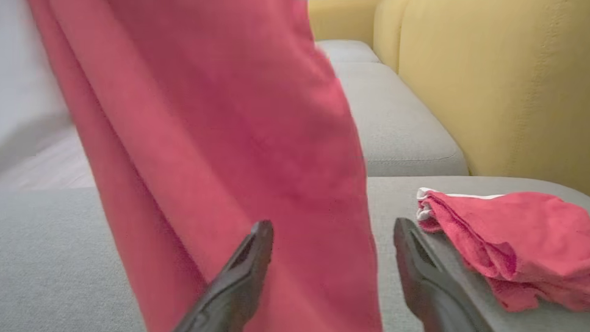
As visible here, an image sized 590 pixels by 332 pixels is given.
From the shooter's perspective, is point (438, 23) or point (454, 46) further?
point (438, 23)

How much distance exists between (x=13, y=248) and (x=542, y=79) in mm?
759

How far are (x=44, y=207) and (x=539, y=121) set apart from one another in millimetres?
774

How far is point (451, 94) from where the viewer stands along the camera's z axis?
2.494ft

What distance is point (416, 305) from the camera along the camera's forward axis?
0.253 ft

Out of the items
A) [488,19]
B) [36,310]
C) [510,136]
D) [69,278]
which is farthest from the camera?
[488,19]

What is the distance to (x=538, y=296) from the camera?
197 millimetres

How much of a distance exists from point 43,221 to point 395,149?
0.562m

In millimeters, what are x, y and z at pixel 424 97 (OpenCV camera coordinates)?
(435, -229, 1002)

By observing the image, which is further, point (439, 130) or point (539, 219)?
point (439, 130)

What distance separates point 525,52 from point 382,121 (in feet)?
0.963

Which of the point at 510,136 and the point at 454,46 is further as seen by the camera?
the point at 454,46

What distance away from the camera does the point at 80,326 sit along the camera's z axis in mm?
241

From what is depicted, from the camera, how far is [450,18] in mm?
801

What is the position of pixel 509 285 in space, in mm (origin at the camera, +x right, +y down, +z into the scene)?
(163, 90, 201)

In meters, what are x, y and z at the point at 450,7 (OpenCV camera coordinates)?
(0.418, -0.427, 0.813)

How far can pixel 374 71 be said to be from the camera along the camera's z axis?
4.080 feet

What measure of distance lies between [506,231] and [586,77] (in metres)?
0.386

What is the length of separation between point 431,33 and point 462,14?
10.24 inches

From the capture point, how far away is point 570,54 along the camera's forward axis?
42.3cm

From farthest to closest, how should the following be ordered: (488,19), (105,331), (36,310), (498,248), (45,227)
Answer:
(488,19)
(45,227)
(36,310)
(105,331)
(498,248)

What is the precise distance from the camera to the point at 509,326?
0.195 meters

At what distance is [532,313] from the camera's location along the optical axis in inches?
7.96
